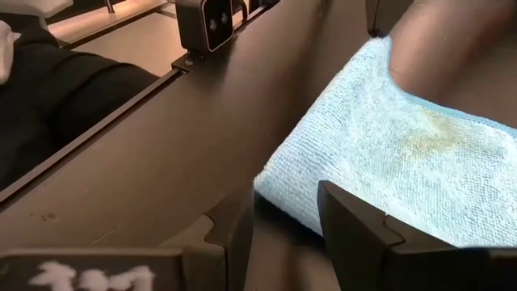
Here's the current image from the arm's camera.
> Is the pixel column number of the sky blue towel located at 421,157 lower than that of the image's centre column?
no
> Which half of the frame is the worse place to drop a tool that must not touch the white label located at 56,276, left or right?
left
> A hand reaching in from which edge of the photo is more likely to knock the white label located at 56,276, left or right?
left
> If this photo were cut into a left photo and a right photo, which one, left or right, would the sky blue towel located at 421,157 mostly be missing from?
left
